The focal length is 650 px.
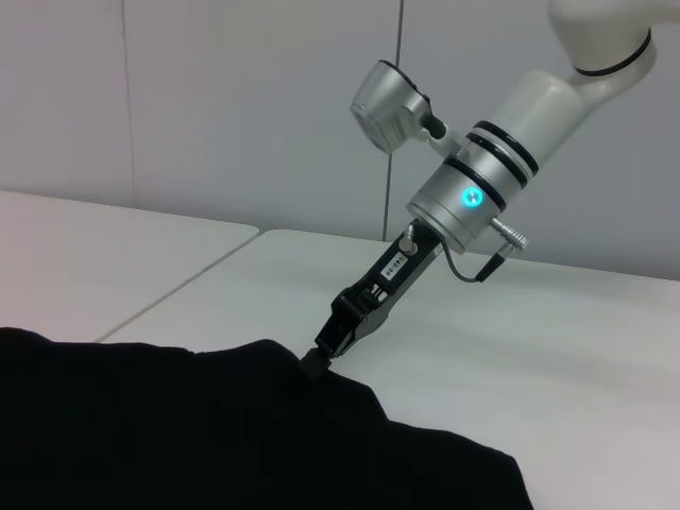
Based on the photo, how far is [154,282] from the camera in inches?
27.13

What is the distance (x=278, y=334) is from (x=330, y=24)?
16.33 inches

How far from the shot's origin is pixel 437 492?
38.3 centimetres

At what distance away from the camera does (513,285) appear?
72.6cm

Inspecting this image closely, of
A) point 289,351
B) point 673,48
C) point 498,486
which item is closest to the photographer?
point 498,486

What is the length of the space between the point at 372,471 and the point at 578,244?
51.8 cm

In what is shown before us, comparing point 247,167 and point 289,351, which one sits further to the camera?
point 247,167

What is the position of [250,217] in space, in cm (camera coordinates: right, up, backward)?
(-11.7, 5.8, -91.6)

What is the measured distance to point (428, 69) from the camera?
78.3cm

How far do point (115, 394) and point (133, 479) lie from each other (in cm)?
9.7

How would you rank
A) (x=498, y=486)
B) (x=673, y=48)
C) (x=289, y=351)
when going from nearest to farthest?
1. (x=498, y=486)
2. (x=289, y=351)
3. (x=673, y=48)

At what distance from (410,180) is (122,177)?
42.1 cm

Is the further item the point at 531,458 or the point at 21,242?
the point at 21,242

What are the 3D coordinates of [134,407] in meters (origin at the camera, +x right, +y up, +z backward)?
(-0.139, -0.105, -0.456)

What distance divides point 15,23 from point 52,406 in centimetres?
67.1

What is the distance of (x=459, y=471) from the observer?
40.0 cm

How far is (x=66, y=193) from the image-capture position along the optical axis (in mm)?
980

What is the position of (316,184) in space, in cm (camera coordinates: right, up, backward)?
(-2.3, 10.0, -87.3)

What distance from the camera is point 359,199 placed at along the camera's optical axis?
864mm

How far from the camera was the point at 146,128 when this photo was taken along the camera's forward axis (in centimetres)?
90.9

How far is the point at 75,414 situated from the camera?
0.45 m

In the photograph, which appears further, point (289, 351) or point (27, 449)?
point (289, 351)

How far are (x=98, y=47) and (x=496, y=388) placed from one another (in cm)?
70.0
